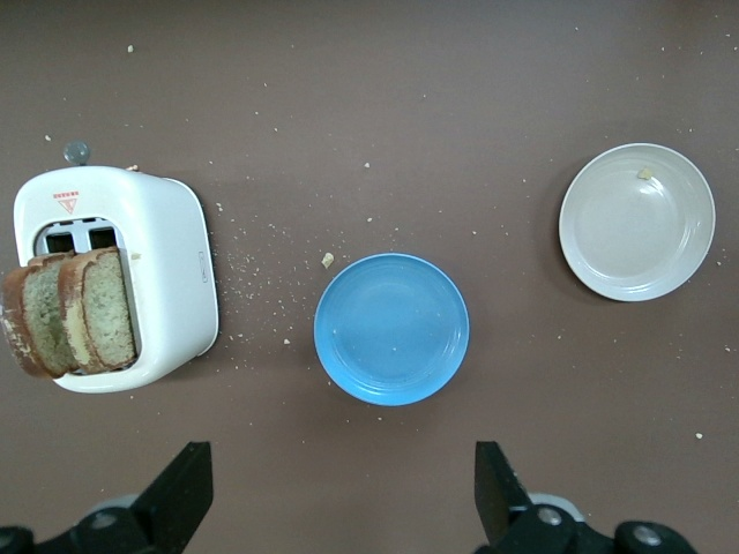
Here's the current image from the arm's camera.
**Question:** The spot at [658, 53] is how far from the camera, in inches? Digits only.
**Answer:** 22.1

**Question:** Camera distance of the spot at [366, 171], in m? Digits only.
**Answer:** 0.575

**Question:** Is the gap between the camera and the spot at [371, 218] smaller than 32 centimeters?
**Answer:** No.

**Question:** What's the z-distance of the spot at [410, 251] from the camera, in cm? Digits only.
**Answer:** 58.5

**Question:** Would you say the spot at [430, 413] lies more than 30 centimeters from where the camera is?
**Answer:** Yes.

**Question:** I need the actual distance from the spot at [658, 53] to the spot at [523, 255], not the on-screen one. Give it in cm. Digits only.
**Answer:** 30.4

